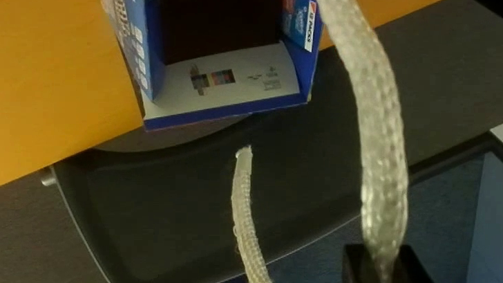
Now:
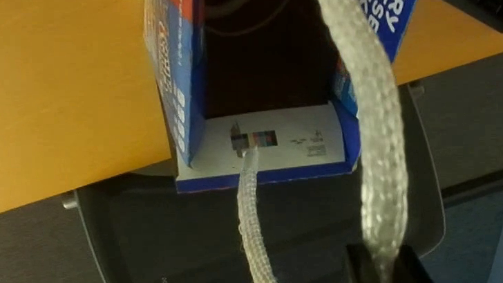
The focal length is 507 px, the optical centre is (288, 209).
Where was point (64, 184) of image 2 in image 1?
[39, 161]
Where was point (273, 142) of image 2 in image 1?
[231, 79]
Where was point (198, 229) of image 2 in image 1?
[175, 194]
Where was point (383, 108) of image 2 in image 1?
moved
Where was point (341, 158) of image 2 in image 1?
[296, 90]
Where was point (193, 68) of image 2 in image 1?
[146, 3]
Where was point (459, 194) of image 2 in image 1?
[433, 166]
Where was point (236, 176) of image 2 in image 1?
[199, 113]
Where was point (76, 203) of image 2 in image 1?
[55, 180]
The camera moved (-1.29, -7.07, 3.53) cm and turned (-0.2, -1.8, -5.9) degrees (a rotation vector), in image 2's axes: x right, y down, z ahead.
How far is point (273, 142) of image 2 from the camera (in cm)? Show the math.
Same point in image 1: (231, 79)
Lens distortion: small
Without the rotation = (231, 79) rotated by (0.2, 1.8, 5.9) degrees = (261, 73)
Shift in y = 73 - 142 = -69 px
Pixels from centre = 73 - 209 = -136 px
Depth = (focal length × move down - pixels from centre × move ahead) / shift = (507 × (-7.07) - (-136) × 3.53) / (-69) = (-3584.49 - (-480.08)) / (-69) = -3104.41 / (-69) = 45.0 cm
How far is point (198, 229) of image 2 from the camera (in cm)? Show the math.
Same point in image 1: (175, 194)
Lens distortion: small
Without the rotation = (175, 194) rotated by (0.2, 1.8, 5.9) degrees = (194, 182)
Shift in y = 182 - 229 = -47 px
Pixels from centre = 182 - 209 = -27 px
Depth = (focal length × move down - pixels from centre × move ahead) / shift = (507 × (-7.07) - (-27) × 3.53) / (-47) = (-3584.49 - (-95.31)) / (-47) = -3489.18 / (-47) = 74.2 cm
